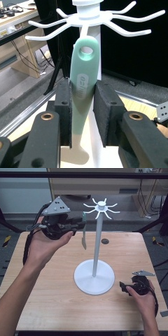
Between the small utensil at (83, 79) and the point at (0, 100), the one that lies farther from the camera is the point at (0, 100).
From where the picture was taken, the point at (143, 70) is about 1.38 m away.
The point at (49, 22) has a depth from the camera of 1.31 m.
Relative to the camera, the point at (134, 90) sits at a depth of 1.51 m.
